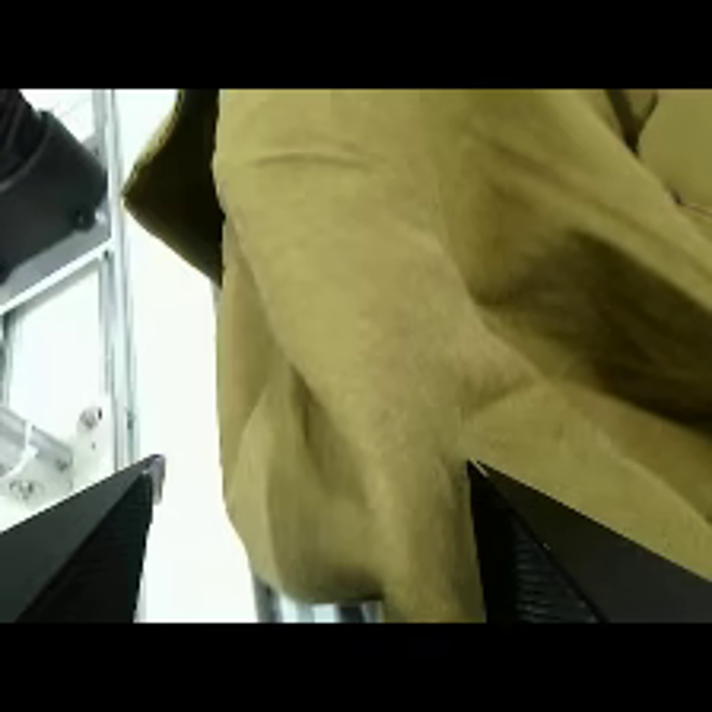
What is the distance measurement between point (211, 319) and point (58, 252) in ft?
0.68

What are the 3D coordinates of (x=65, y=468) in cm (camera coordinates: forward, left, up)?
(51.8, 17.3, -5.2)

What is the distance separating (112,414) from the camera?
54.1cm

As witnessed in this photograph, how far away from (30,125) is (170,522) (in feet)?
1.15

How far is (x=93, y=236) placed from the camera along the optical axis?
0.66m

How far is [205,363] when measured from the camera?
52.9cm

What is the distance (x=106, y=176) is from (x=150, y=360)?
0.24m

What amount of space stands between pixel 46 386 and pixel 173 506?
203 mm

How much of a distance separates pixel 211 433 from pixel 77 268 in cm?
26.3

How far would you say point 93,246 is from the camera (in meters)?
0.65

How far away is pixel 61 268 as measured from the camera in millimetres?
655

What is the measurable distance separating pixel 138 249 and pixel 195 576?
0.33 metres

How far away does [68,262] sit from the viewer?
65.3 centimetres

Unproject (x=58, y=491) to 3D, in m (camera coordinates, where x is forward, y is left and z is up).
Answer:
(0.514, 0.176, -0.067)

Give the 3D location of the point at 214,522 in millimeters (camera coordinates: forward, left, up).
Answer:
(446, 58, -78)

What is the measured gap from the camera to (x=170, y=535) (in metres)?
0.46

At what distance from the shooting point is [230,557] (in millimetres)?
426

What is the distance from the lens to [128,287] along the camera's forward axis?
622 millimetres
